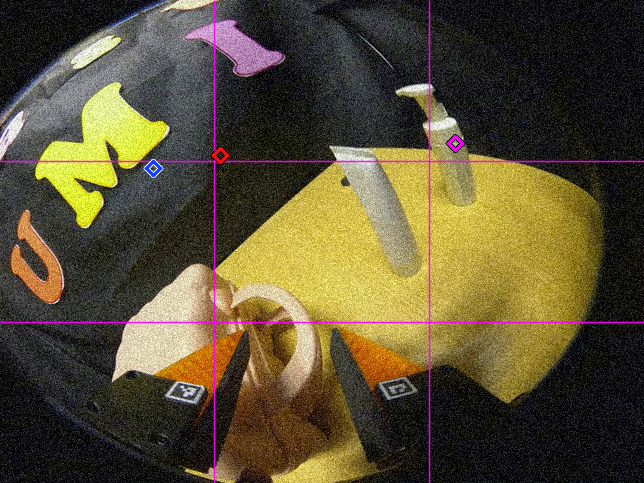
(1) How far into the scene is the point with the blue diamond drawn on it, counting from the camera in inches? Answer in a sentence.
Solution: It's 13.6 inches away.
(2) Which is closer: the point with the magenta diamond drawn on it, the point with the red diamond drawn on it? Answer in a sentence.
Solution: Going with the point with the magenta diamond drawn on it.
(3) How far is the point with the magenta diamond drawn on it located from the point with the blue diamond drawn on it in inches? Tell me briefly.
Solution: Best guess: 22.3 inches.
